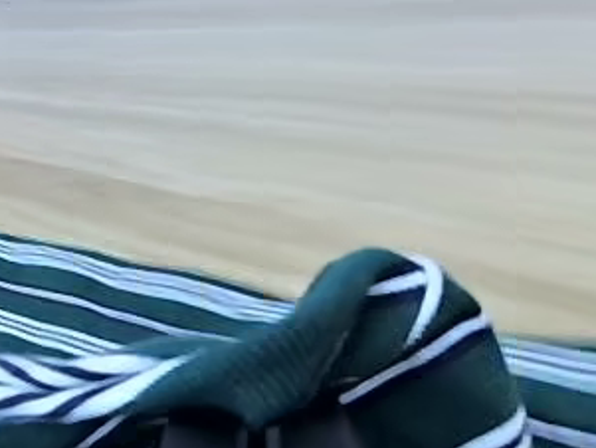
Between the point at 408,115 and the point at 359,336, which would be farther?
the point at 408,115

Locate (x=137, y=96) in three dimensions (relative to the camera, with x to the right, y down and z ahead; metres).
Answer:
(-0.105, -0.082, 0.410)

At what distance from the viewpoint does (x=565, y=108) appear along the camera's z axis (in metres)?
0.279

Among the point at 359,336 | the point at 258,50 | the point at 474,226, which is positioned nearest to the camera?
the point at 359,336

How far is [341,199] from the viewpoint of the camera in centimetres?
25.9

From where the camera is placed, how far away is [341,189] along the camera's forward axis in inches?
10.42

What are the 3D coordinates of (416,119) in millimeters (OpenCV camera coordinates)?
(55, -47, 300)

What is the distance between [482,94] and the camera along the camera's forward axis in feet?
1.004

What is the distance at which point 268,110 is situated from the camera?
0.349 metres

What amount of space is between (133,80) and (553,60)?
26.6 cm

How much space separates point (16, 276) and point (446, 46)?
258 millimetres

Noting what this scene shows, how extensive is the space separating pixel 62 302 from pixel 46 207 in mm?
90

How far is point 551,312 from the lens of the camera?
0.604ft

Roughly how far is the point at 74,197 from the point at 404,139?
0.550 ft

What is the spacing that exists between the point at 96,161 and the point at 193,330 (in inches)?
6.79

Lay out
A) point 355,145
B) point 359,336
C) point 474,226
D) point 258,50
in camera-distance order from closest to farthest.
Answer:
point 359,336, point 474,226, point 355,145, point 258,50

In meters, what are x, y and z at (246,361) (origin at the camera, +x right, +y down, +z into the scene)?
(-0.007, 0.019, 0.080)

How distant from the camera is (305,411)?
8.1cm

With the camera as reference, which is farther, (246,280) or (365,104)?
(365,104)

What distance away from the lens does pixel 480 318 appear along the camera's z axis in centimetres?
10.5

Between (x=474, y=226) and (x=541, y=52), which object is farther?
(x=541, y=52)

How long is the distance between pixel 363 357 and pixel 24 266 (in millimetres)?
219

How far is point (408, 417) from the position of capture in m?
0.097
